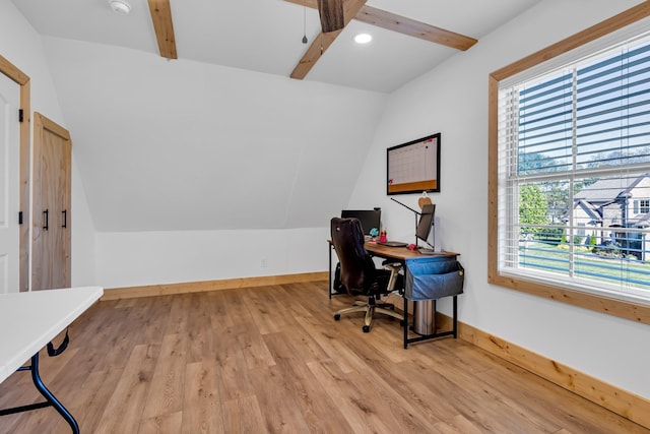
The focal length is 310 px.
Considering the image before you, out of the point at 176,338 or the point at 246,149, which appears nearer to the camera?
the point at 176,338

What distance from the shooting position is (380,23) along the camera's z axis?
2271mm

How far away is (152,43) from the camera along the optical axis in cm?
259

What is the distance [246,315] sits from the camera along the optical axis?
329 centimetres

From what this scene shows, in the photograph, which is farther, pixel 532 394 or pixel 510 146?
pixel 510 146

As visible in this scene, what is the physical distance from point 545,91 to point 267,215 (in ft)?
11.3

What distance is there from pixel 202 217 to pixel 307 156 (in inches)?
64.8

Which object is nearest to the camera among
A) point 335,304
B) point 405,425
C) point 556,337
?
point 405,425

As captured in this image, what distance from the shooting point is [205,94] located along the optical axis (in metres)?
3.15

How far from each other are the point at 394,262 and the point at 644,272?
1.76 meters

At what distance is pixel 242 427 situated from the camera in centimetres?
160

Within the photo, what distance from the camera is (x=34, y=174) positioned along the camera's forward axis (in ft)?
7.89

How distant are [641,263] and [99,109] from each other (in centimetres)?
436

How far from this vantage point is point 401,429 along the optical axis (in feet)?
5.22

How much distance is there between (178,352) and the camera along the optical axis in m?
2.44

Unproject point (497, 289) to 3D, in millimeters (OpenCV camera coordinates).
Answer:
(1358, 569, 2432)

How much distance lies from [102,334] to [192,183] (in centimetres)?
185

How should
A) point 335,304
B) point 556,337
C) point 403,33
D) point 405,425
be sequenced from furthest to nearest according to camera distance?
point 335,304 > point 403,33 > point 556,337 > point 405,425

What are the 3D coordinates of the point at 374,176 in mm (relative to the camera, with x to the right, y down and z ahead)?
(658, -543, 4117)

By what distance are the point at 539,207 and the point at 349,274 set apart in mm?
1617

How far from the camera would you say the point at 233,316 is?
3264 millimetres

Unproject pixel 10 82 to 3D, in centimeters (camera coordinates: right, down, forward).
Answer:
(-214, -91, 209)

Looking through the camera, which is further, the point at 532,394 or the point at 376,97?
the point at 376,97
